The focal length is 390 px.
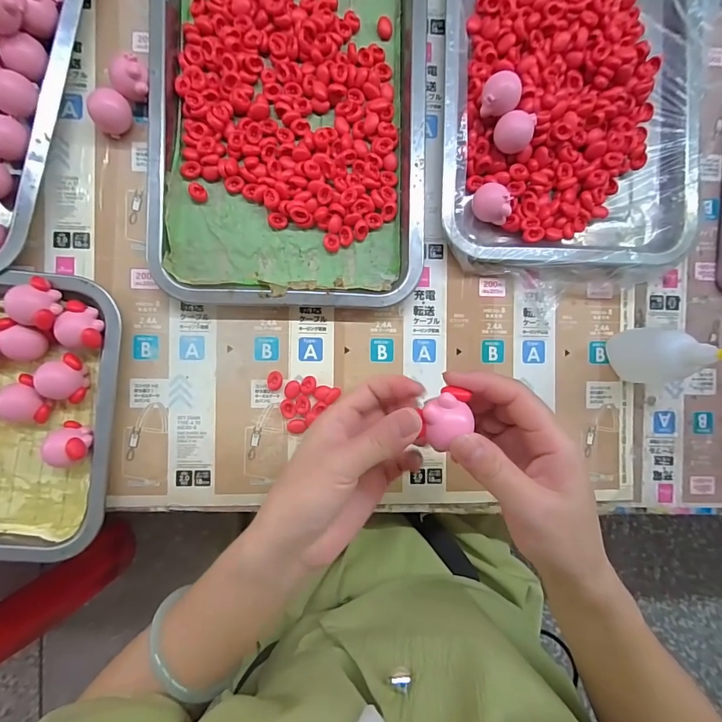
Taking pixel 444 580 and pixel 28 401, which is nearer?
pixel 28 401

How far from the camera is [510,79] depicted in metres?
0.297

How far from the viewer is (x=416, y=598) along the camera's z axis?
0.311 m

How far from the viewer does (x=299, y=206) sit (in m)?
0.309

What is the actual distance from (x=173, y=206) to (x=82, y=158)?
8.5 cm

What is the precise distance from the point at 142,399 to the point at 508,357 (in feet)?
1.003

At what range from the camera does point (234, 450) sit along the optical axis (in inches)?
12.63

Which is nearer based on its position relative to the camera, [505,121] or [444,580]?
[505,121]

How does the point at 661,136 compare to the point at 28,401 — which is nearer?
the point at 28,401

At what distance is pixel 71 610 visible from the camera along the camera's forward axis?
888 millimetres

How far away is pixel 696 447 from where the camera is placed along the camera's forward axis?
35.2cm

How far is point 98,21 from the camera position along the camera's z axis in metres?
0.314

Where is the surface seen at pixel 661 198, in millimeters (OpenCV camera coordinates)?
(252, -137, 331)

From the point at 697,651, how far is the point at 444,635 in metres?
1.426

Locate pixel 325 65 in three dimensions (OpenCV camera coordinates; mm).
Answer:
(-28, -237, 316)

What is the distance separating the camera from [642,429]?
0.347 m

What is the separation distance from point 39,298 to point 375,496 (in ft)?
0.896

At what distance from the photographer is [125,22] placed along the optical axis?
12.54 inches

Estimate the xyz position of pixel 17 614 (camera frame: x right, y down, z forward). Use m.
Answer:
(-0.641, 0.472, 0.733)

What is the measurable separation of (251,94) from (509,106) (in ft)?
0.668

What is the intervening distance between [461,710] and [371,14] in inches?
19.38
